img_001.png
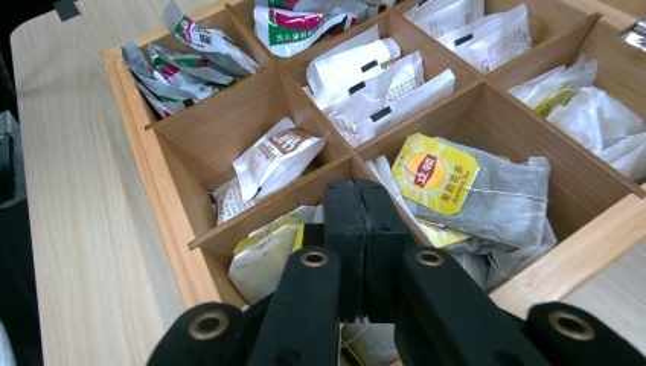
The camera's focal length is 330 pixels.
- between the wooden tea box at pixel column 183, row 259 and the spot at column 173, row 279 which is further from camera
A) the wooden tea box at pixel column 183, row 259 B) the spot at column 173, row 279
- B)
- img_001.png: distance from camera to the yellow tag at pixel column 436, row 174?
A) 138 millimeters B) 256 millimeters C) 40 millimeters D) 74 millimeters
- A)
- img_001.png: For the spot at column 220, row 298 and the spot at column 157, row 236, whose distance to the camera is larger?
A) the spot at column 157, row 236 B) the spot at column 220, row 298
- A)
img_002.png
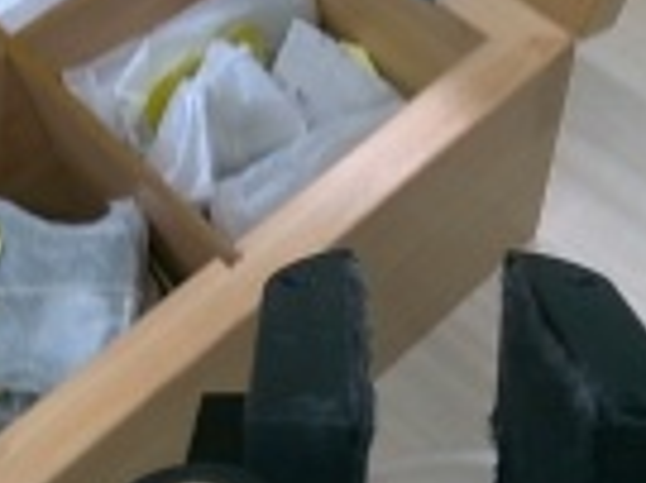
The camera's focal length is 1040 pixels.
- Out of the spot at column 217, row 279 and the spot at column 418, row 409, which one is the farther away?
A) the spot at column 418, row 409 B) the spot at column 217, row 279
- A)
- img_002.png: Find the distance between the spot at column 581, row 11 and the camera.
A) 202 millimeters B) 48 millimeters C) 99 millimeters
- A)
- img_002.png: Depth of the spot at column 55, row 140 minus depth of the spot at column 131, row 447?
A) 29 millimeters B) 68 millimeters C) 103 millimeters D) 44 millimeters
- D)
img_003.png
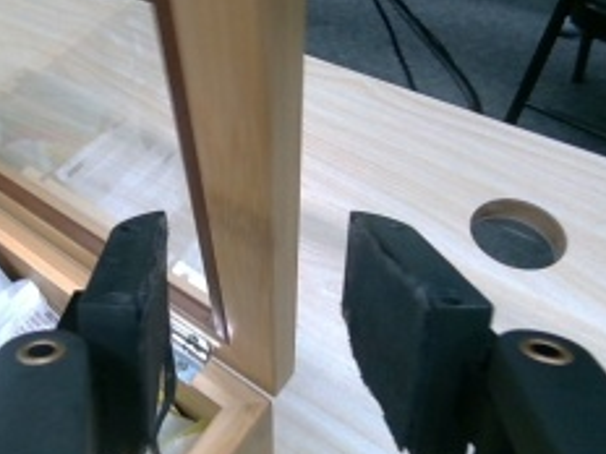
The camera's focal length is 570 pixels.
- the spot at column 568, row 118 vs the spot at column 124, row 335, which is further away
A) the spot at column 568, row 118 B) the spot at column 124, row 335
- A)
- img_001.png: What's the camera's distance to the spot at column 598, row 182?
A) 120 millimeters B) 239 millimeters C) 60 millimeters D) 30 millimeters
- A)
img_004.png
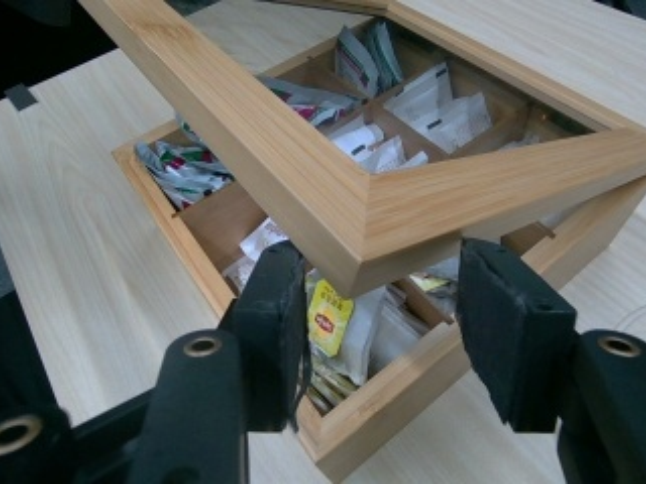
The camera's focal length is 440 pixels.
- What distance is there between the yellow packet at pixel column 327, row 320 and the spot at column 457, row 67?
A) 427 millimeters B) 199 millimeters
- B)
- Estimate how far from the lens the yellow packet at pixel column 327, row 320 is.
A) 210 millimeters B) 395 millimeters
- A)
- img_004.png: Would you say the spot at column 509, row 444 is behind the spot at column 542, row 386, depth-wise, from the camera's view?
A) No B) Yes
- B)
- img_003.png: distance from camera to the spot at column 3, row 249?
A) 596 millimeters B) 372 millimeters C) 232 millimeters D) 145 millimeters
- C)
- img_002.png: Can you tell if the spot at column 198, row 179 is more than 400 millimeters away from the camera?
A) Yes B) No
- B)
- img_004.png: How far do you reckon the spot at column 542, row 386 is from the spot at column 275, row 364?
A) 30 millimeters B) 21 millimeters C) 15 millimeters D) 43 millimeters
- D)
